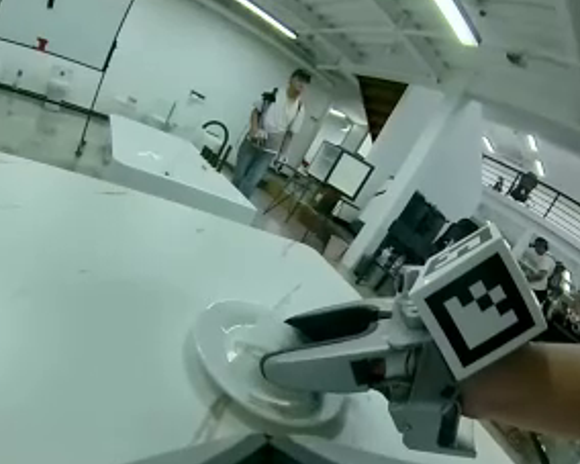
Q1. what is distance of the plate at (227, 364) to the camera
Spell it out.
A1. Two hundred thirty-one millimetres.

Q2. Would you say the surface at (115, 409) or the surface at (168, 219) is farther from the camera?
A2. The surface at (168, 219).

Q3. The surface at (495, 330) is how far from the camera? Spell it out.
A3. One hundred sixty-seven millimetres.

Q4. Would the surface at (9, 330) be farther from the viewpoint than the surface at (350, 93)? Write 1 for yes and 0 for no.
A4. 0

